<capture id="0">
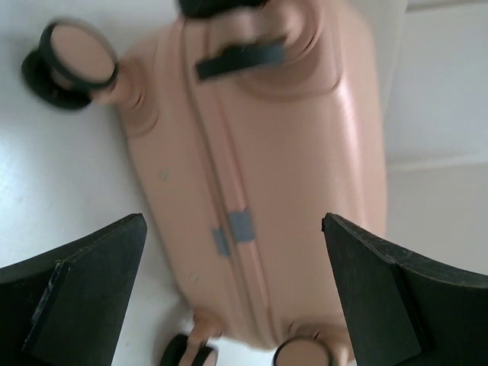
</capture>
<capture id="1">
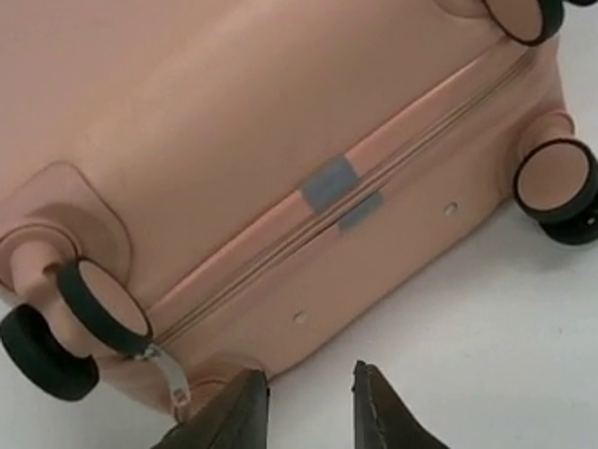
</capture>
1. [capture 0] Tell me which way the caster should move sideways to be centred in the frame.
right
